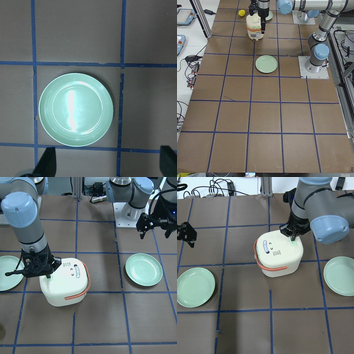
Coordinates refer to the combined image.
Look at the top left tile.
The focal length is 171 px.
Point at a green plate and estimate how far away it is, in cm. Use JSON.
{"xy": [76, 109], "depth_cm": 48.6}
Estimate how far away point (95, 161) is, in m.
0.50
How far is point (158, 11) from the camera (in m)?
0.44
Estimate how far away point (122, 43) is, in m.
0.46
